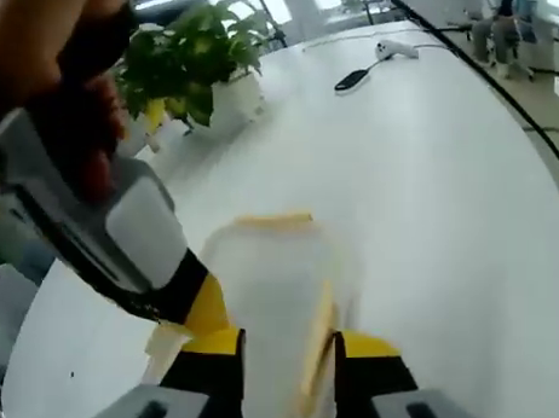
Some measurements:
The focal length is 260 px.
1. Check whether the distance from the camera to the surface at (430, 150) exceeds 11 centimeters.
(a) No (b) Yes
(b)
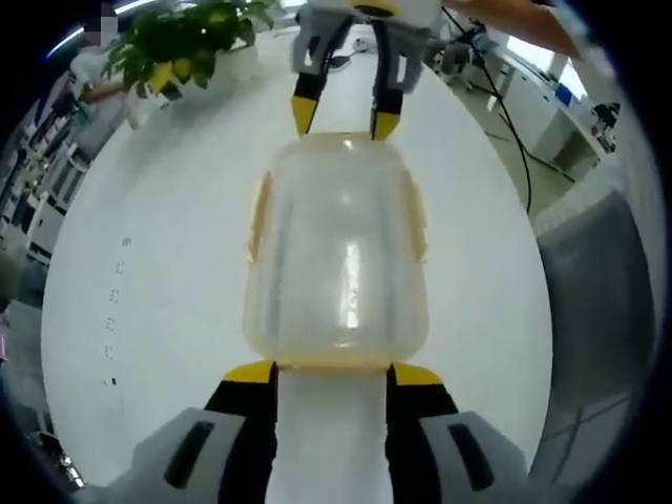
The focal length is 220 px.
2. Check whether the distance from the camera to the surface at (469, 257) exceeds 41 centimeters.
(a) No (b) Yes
(a)
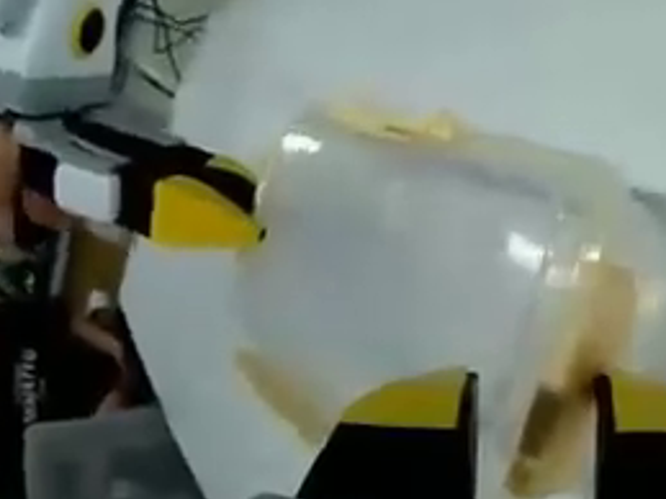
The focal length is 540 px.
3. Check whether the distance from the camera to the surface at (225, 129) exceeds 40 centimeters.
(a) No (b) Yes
(b)
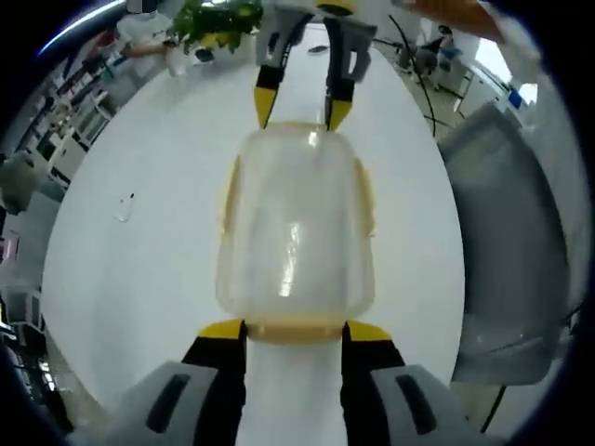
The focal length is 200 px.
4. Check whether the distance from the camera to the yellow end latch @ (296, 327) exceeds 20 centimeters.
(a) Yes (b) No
(b)
